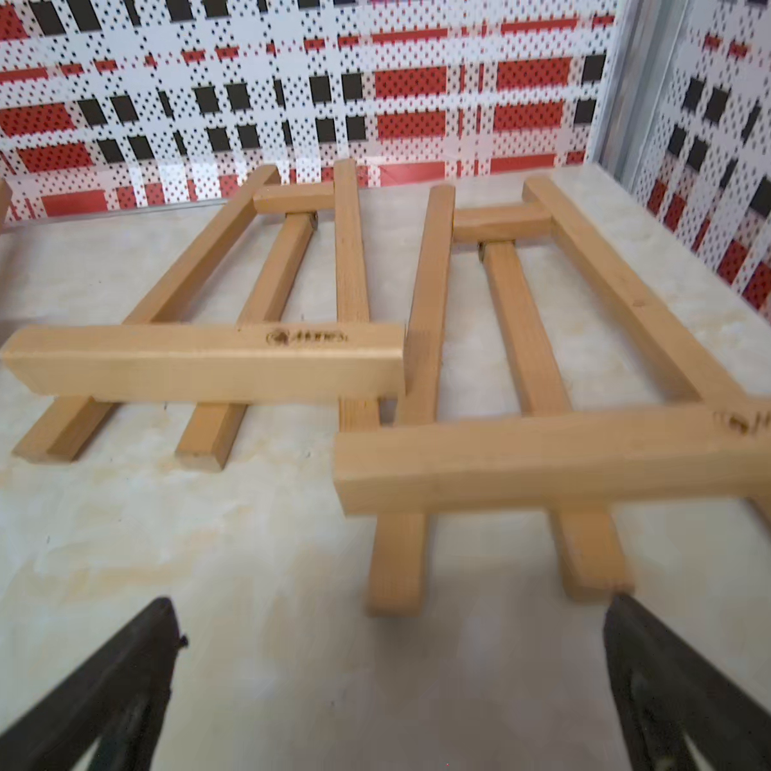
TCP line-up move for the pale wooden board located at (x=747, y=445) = right by 12 centimeters / up by 1 centimeter
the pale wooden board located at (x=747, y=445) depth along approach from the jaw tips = 6 centimeters
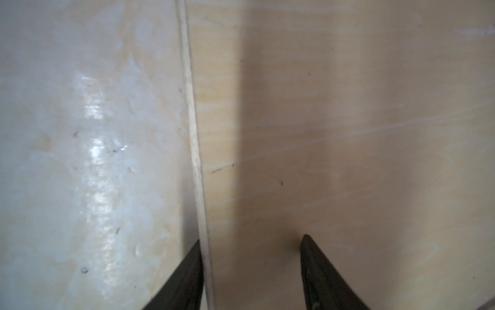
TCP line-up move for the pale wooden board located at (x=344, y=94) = right by 5 centimeters / up by 7 centimeters
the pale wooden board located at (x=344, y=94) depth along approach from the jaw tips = 4 centimeters
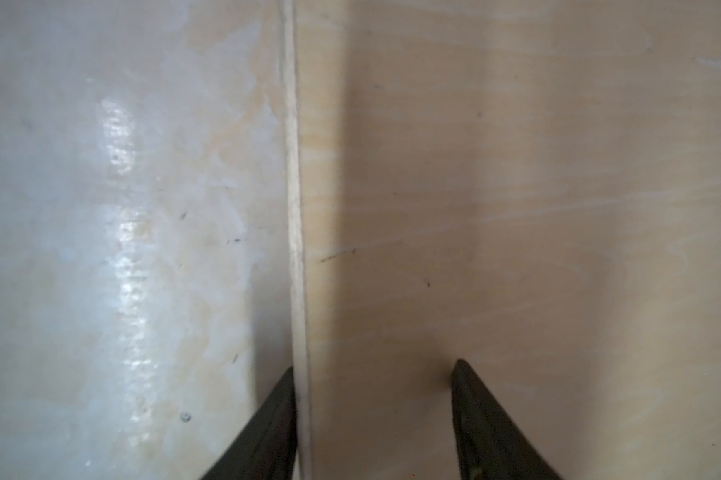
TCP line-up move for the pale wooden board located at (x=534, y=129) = right by 6 centimeters / up by 7 centimeters
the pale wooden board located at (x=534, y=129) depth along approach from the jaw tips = 4 centimeters
